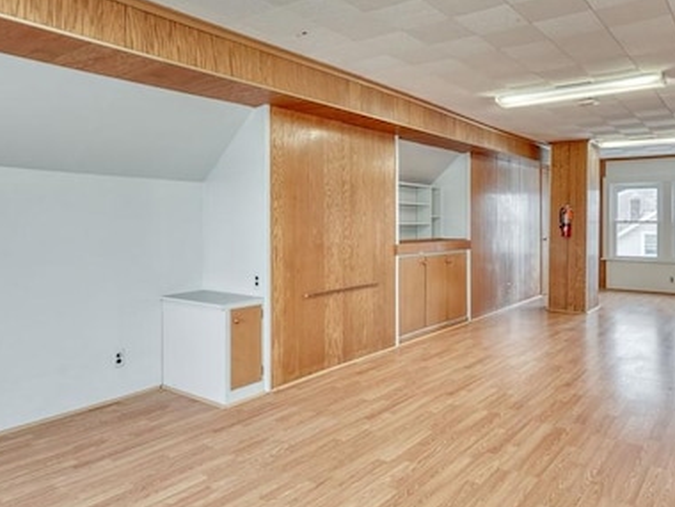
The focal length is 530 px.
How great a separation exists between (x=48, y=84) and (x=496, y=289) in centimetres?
631

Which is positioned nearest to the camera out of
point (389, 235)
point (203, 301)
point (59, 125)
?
point (59, 125)

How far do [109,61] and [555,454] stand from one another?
3.48 m

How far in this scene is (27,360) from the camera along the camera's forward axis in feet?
12.7

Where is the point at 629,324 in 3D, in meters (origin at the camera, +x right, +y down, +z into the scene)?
(3.91, 0.94, 6.85)

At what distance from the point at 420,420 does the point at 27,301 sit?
9.36 feet

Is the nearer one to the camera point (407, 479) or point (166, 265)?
point (407, 479)

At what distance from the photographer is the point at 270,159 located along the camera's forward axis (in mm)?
4309

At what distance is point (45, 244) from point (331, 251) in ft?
7.41

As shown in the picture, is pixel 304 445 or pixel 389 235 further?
pixel 389 235

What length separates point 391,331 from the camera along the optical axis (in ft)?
18.8

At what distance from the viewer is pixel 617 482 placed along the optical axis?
2.76 metres

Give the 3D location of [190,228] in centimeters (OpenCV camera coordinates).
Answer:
(-130, -23, 484)

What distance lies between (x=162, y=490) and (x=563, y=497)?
2.06 m

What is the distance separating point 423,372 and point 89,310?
2829 millimetres

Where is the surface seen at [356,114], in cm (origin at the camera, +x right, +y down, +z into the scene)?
(18, -124, 465)

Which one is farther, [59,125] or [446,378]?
[446,378]

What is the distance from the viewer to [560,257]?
7822 millimetres

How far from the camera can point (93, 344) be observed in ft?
13.8

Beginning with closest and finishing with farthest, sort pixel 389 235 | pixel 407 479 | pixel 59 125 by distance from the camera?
pixel 407 479, pixel 59 125, pixel 389 235

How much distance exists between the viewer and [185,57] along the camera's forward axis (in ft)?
10.6

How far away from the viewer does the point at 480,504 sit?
2629 mm

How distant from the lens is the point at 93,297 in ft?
13.8
